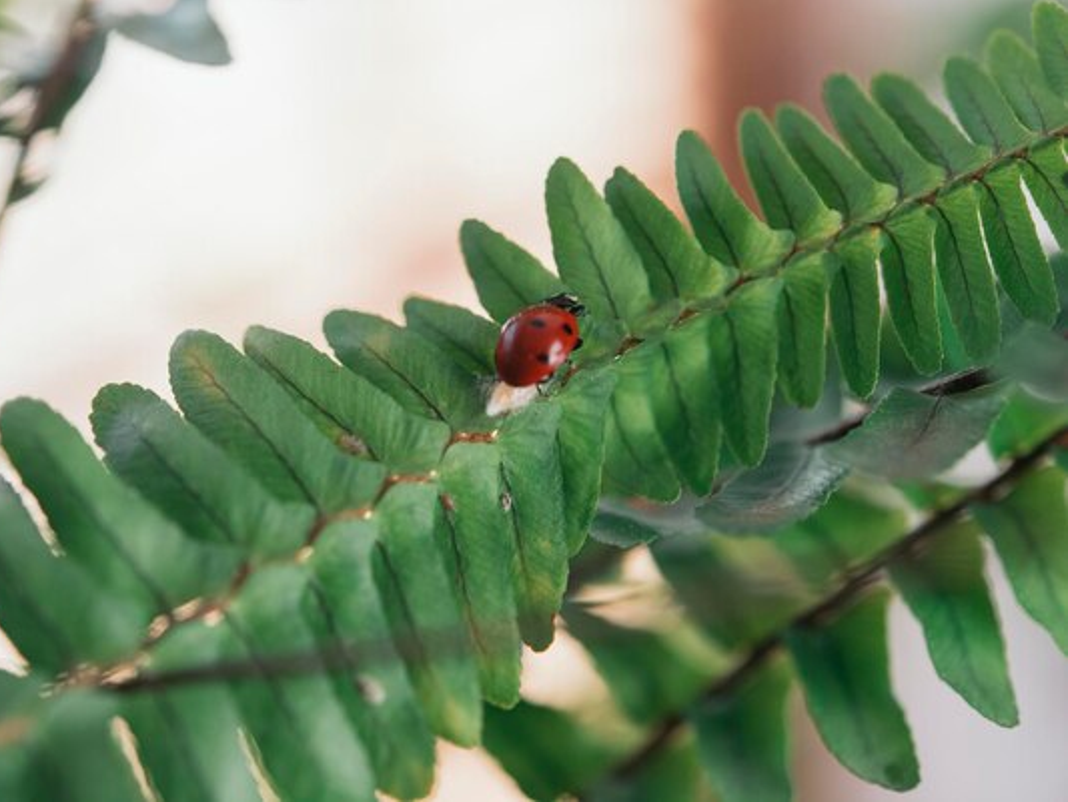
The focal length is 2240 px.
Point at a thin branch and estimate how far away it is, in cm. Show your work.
Pixel: (838, 598)
Endpoints: (610, 774), (1066, 426)
Span in the image = √((1066 - 610)² + (774 - 426)²) = 574 px
Real span ≈ 4.6 cm
Distance from the camera = focal length × real span / span in the image = 2240 × 4.6 / 574 = 18.0 cm
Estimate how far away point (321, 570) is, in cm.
13.1
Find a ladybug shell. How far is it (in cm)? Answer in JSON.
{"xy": [536, 343], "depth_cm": 15.7}
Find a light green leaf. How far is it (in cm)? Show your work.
Pixel: (371, 662)
Endpoints: (331, 526), (411, 798)
Span in the image = √((411 - 331)² + (798 - 526)²) = 284 px
Real span ≈ 1.7 cm
Distance from the camera = focal length × real span / span in the image = 2240 × 1.7 / 284 = 13.4 cm
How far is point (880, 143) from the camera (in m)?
0.17
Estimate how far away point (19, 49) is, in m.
0.20
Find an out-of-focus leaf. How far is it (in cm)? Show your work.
Pixel: (958, 620)
Endpoints: (930, 542), (1000, 724)
Span in the image = √((1000 - 930)² + (724 - 542)²) = 195 px
Real span ≈ 1.5 cm
Distance from the camera = focal length × real span / span in the image = 2240 × 1.5 / 195 = 17.2 cm
